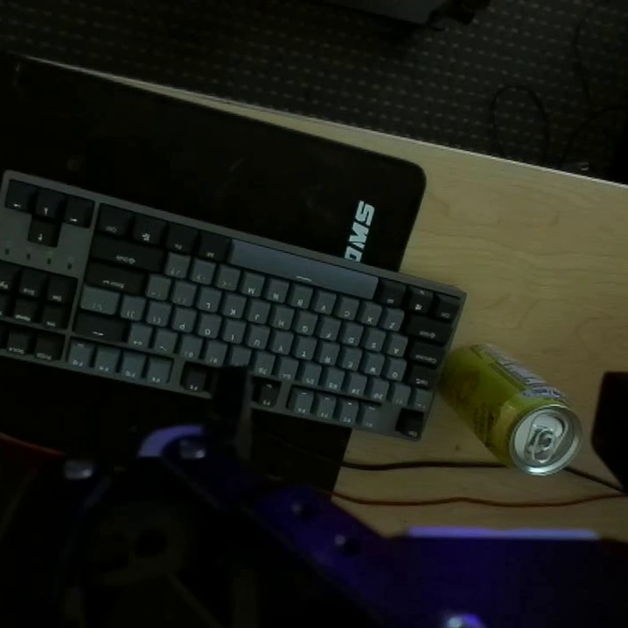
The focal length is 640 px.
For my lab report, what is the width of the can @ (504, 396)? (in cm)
6.4
